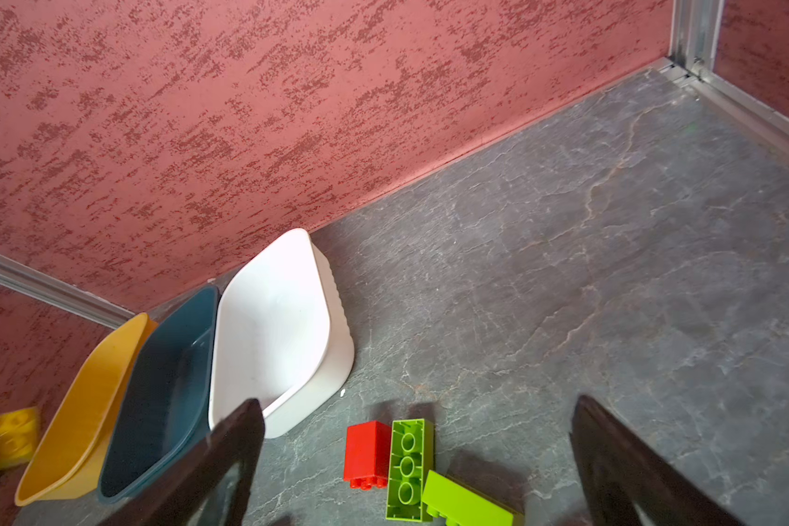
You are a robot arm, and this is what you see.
Is the red lego at x=367, y=459 more than 20mm wide, edge to edge? Answer: Yes.
From the camera's point of view, which is nearer: the green lego at x=413, y=431 or the white tub? Answer in a sentence. Answer: The green lego is nearer.
In the actual world, the red lego at x=367, y=459 is how far from the white tub at x=283, y=348? Tell me briefly. Answer: Estimated: 218mm.
